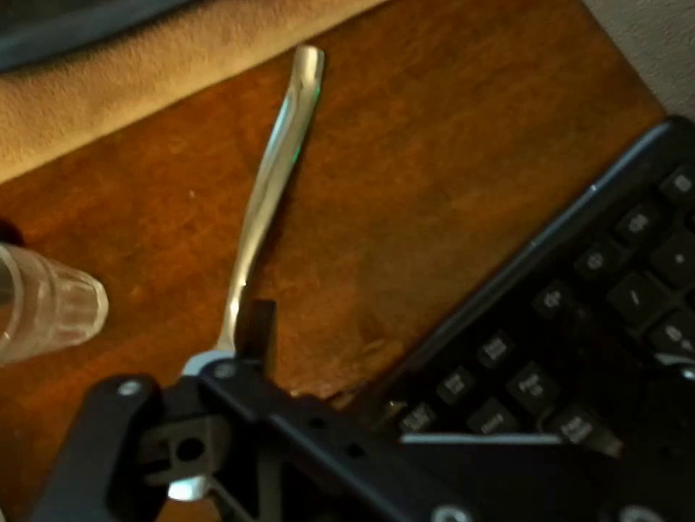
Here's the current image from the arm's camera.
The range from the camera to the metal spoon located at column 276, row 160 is 24 centimeters.
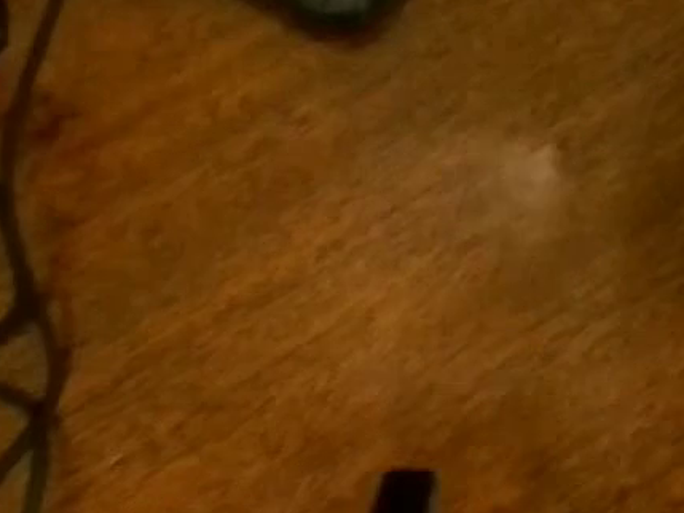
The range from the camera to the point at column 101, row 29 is 31 centimeters.
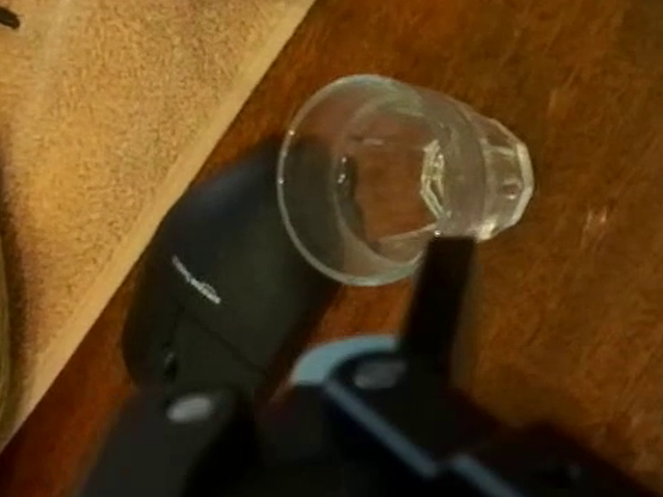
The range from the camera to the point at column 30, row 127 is 40 centimeters.
